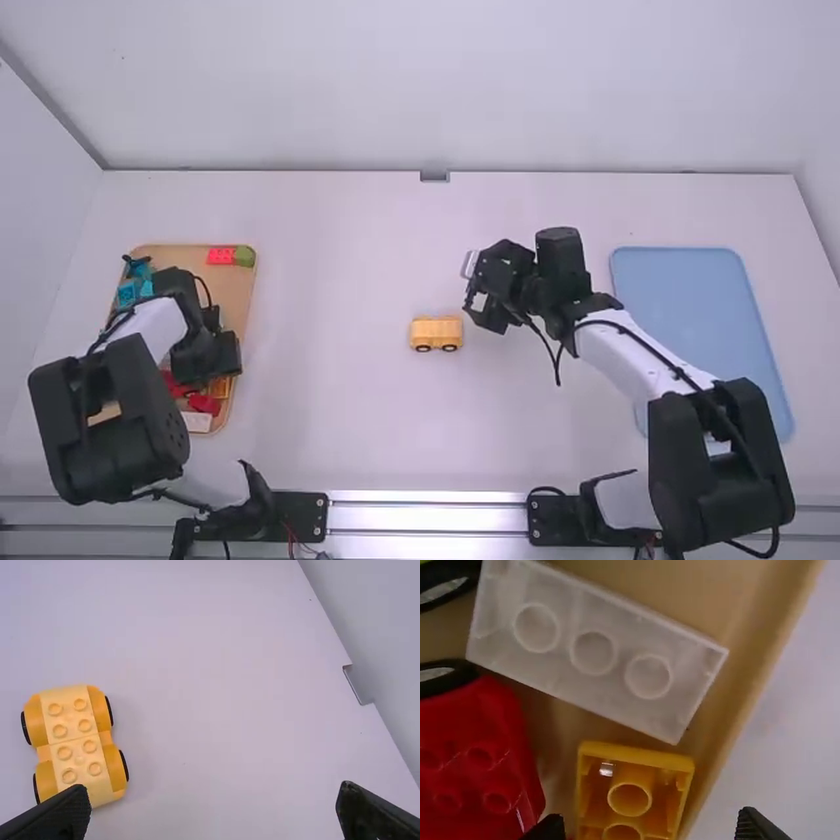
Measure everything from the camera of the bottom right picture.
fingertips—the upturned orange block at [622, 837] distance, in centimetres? 1.6
